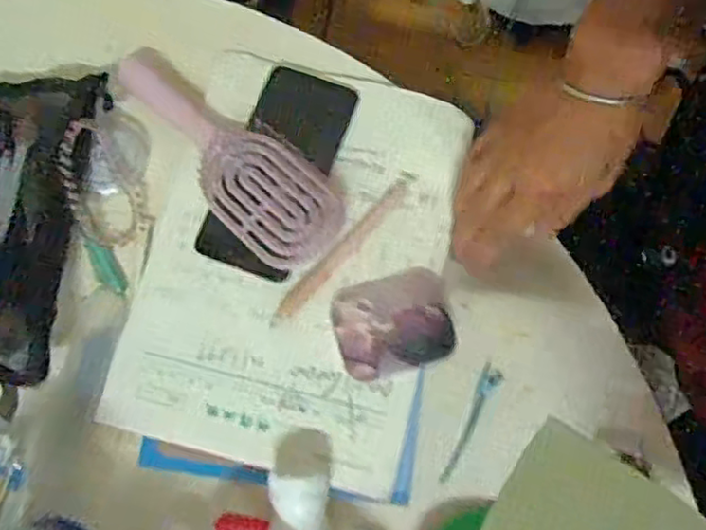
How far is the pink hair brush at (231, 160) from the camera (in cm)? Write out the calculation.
Edges: (116, 70), (331, 244)
Physical size across the line of sight ≈ 20.6 cm
Size in the image = √((331 − 116)² + (244 − 70)²) = 277 px
Focal length ≈ 640 px
Distance from the camera = focal length × physical size ÷ size in the image = 640 × 20.6 ÷ 277 = 47.6 cm
